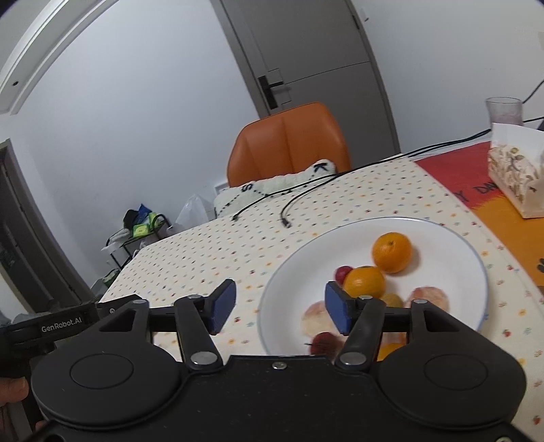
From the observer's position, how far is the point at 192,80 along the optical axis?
57.17 inches

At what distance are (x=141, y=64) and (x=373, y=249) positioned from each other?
1.965 metres

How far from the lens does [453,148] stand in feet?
1.461

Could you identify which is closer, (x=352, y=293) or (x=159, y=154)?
(x=352, y=293)

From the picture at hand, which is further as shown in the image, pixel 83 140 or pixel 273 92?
pixel 83 140

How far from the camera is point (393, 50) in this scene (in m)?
1.055

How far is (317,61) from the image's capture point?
1.382 m

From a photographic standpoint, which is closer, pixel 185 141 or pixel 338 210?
pixel 338 210

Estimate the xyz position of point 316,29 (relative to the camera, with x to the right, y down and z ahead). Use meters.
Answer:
(0.237, -1.264, 1.273)

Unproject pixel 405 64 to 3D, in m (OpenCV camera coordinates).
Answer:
(0.663, -0.845, 1.021)

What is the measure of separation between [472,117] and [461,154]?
54.3 cm

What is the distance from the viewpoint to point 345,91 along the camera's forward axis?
1.474m

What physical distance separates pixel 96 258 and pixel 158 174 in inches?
51.69

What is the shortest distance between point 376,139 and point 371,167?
129.9 centimetres

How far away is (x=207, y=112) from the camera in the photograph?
156.5 cm

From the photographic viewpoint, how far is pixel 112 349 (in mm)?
51

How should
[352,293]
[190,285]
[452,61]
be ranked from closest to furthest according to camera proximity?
[352,293] → [190,285] → [452,61]

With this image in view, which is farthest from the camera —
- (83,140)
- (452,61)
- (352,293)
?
(83,140)

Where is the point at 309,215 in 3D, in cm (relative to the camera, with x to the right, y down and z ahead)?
(5.2, -1.7, 43.6)

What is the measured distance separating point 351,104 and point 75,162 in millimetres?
2332

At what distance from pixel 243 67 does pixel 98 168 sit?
4.786ft

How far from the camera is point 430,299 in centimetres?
17.5

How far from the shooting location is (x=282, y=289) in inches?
9.90
